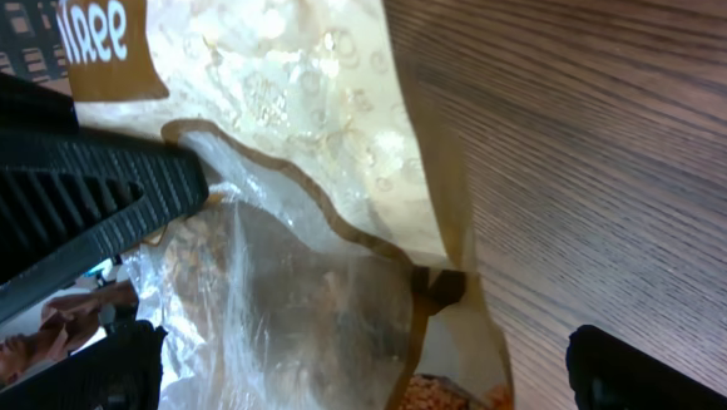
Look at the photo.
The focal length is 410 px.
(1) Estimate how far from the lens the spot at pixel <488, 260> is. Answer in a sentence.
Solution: Its depth is about 26.2 centimeters.
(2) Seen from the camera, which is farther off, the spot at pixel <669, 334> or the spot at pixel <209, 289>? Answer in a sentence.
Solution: The spot at pixel <669, 334> is the farther one.
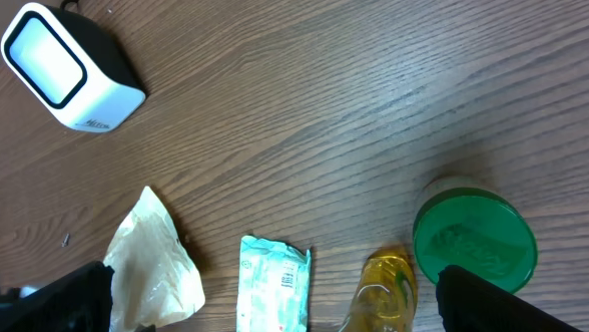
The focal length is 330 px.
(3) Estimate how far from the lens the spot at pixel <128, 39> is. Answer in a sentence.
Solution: Its depth is about 37.7 centimeters.
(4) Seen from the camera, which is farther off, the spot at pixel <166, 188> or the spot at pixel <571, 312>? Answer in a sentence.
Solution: The spot at pixel <166, 188> is the farther one.
